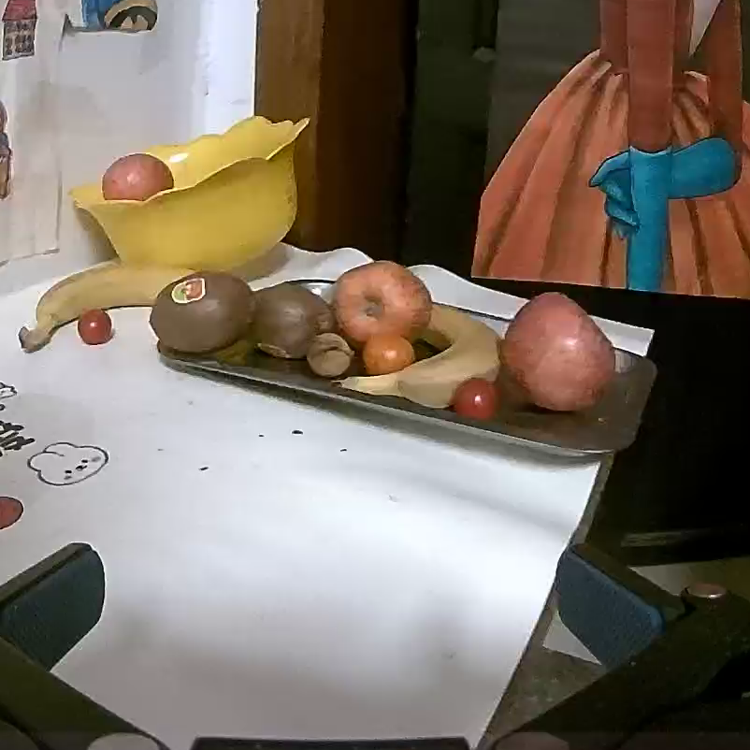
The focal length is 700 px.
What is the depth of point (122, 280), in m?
0.54
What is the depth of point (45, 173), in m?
0.57
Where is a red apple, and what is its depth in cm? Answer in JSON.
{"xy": [557, 351], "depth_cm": 37.1}
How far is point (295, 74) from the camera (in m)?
0.69
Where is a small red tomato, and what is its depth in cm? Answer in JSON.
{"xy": [95, 330], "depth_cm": 47.5}
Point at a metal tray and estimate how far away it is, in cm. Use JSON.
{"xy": [610, 427], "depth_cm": 35.7}
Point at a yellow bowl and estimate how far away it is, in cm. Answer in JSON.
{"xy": [230, 208], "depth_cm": 53.9}
